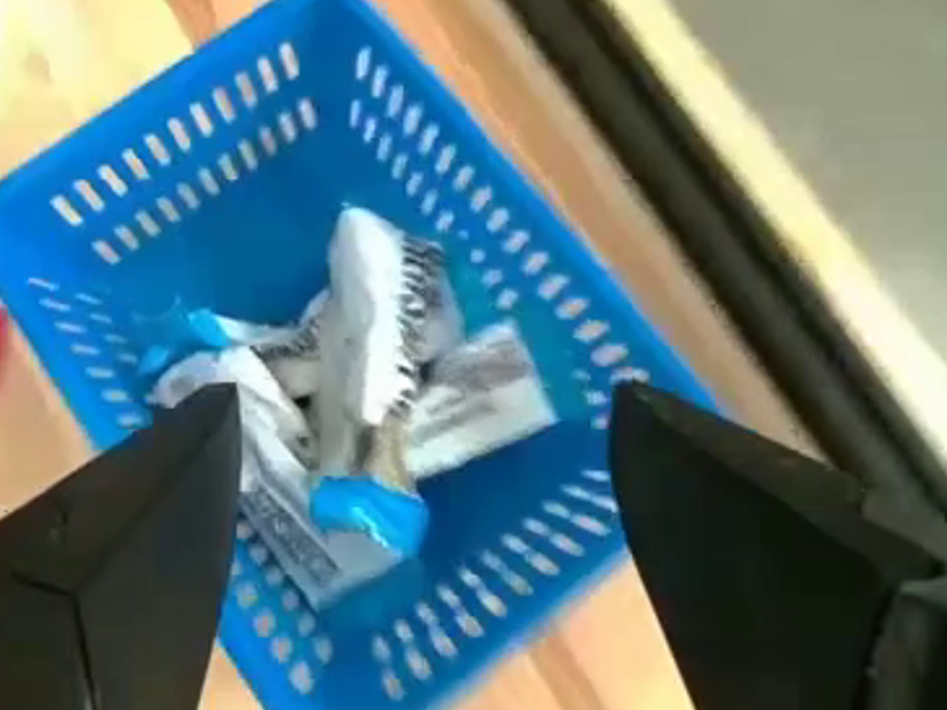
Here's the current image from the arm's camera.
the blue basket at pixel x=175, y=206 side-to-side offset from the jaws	63 mm to the left
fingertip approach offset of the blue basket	137 mm
